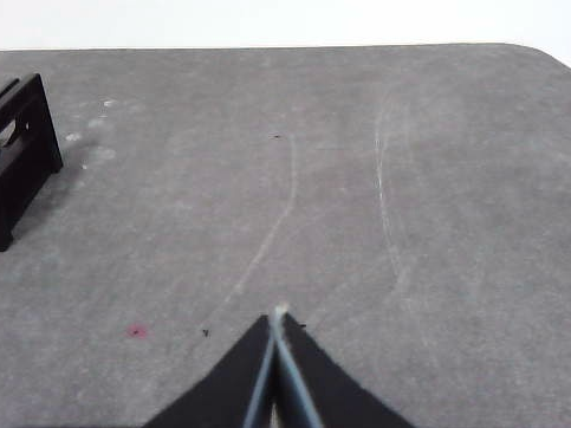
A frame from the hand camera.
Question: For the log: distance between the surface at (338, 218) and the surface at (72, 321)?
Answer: 19.0 cm

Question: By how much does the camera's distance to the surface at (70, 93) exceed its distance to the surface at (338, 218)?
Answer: 19.2 cm

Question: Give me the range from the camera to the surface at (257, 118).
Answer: 53.0 cm

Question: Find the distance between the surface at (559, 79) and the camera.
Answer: 63.1 cm

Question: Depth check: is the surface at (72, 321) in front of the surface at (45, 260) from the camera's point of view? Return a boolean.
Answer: true

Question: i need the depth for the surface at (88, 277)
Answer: 32.7 cm

